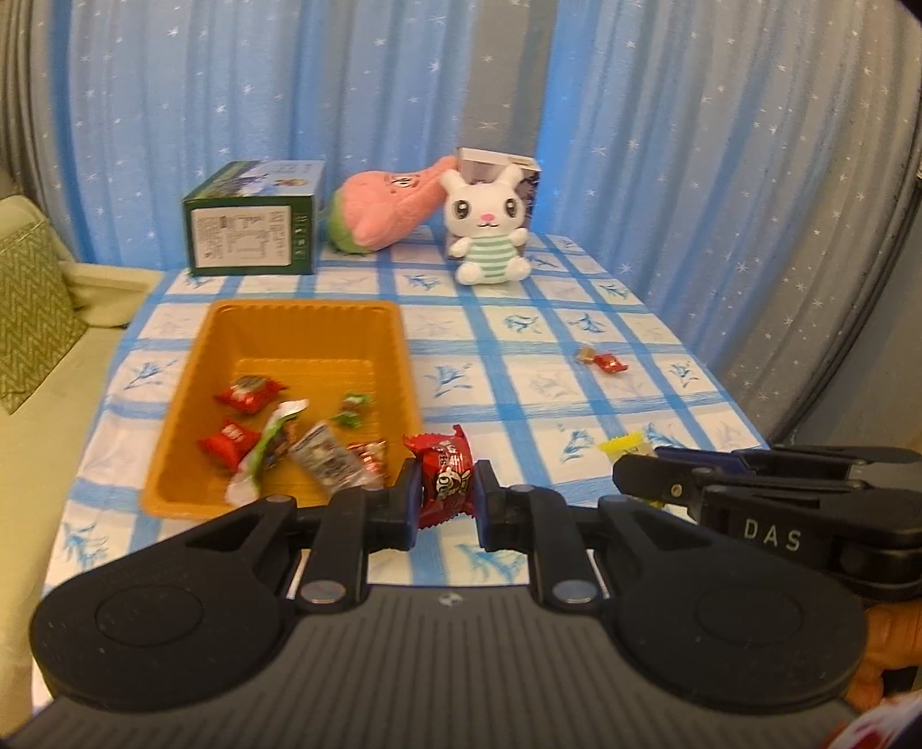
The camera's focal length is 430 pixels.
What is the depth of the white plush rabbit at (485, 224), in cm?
66.7
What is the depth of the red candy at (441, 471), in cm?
15.7
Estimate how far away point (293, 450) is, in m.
0.36
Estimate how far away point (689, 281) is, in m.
0.99
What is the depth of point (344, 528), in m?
0.08
